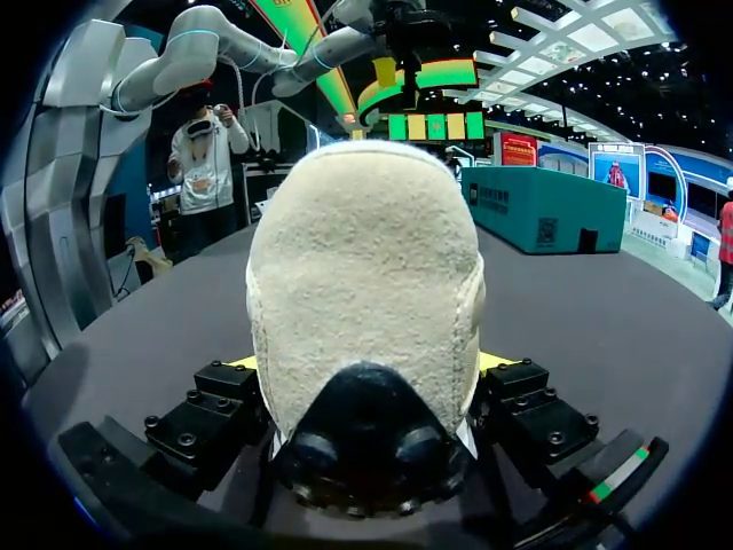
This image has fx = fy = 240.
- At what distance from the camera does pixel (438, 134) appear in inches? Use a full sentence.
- The camera sees pixel (438, 134) at a depth of 197.4 inches.
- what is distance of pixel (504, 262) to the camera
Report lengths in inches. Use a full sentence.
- Measured from the camera, pixel (504, 262) is 12.0 inches away.
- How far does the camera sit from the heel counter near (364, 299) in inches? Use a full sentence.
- The scene depth at the heel counter near (364, 299) is 2.0 inches.
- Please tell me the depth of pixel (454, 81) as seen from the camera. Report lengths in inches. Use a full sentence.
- The distance from the camera to pixel (454, 81) is 171.8 inches.
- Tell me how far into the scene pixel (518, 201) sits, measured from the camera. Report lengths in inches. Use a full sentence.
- The estimated depth of pixel (518, 201) from the camera is 13.6 inches.
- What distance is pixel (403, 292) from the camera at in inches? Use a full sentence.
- The depth of pixel (403, 292) is 2.0 inches.
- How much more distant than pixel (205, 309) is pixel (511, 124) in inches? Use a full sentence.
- Compared with pixel (205, 309), pixel (511, 124) is farther from the lens by 193.8 inches.
